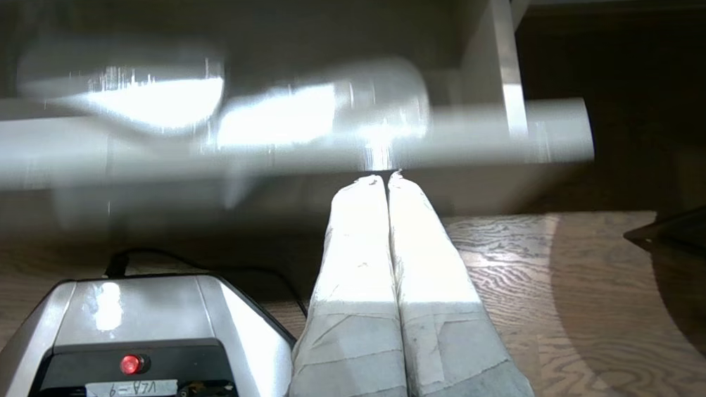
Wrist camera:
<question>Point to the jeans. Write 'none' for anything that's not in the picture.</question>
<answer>none</answer>
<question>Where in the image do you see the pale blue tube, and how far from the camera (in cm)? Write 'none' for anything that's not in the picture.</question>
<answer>none</answer>
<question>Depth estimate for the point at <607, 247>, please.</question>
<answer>87.5 centimeters.</answer>
